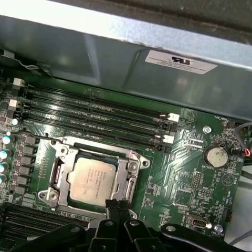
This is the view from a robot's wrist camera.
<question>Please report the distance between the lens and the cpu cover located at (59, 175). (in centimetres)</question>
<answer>roughly 20.3 cm</answer>
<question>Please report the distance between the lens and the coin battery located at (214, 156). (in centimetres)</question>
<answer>roughly 20.0 cm</answer>
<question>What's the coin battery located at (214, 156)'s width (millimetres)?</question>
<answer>roughly 23 mm</answer>
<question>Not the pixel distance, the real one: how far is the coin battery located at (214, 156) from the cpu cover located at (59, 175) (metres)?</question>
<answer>roughly 0.151 m</answer>
